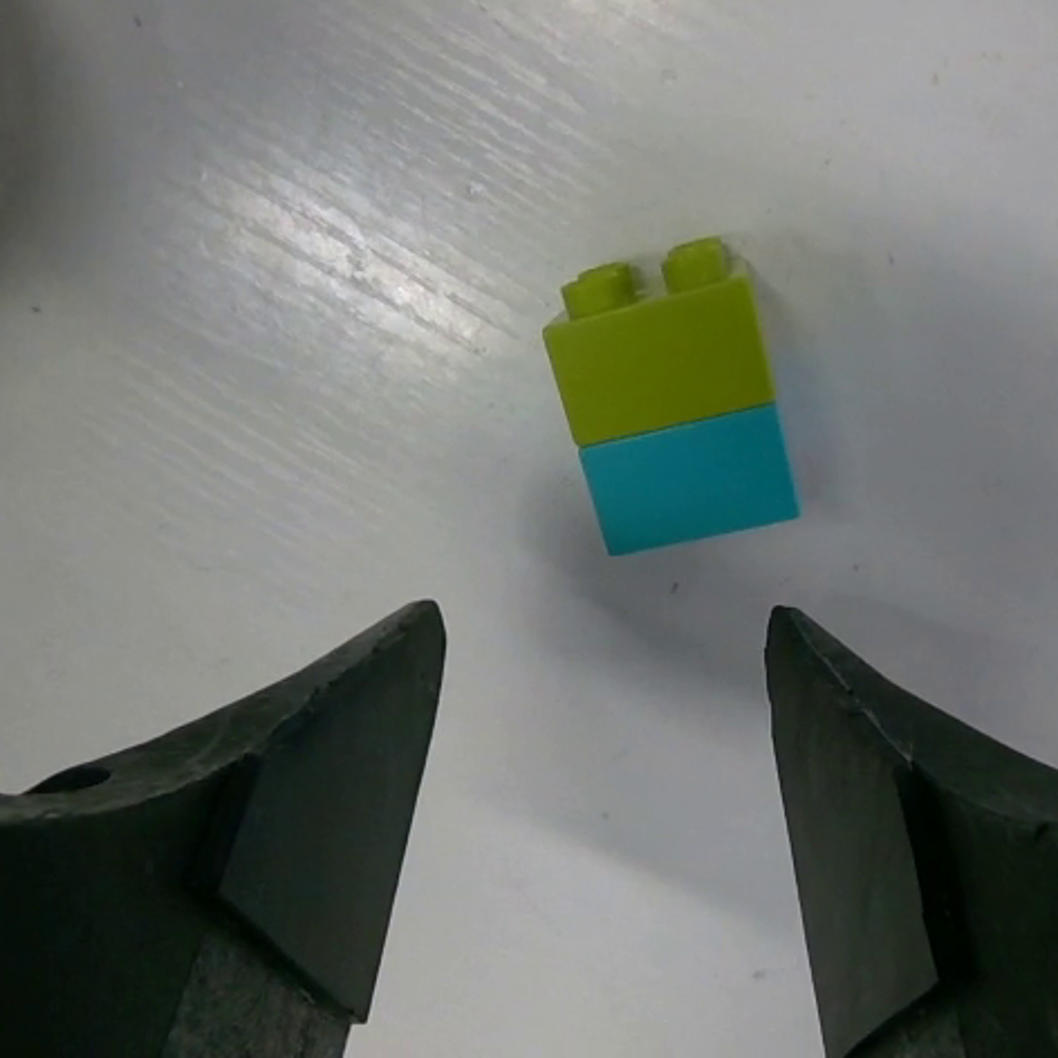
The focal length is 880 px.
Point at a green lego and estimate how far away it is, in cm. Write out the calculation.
Pixel: (646, 362)
Endpoints: (553, 365), (756, 316)
Apparent size = √((756 − 553)² + (365 − 316)²) = 209 px
Actual size ≈ 3.1 cm
Distance from the camera = focal length × actual size ÷ apparent size = 880 × 3.1 ÷ 209 = 13.1 cm
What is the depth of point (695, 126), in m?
0.146
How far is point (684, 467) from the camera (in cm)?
13.5
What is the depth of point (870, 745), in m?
0.086
